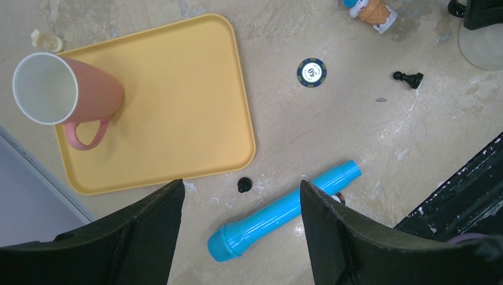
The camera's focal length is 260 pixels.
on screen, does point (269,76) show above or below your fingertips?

In the picture, point (269,76) is above the fingertips.

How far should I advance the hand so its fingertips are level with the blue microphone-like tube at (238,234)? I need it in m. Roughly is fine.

0.06m forward.

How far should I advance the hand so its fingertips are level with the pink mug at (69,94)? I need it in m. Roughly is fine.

0.18m forward.

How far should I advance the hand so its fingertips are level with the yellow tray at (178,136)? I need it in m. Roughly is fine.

0.18m forward.

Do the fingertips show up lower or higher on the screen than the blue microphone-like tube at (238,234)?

In the picture, the fingertips appear higher than the blue microphone-like tube at (238,234).

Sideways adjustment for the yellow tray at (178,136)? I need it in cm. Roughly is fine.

Probably 11cm to the left.

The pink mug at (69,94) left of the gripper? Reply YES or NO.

YES

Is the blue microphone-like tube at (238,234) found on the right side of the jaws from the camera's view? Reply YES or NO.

NO

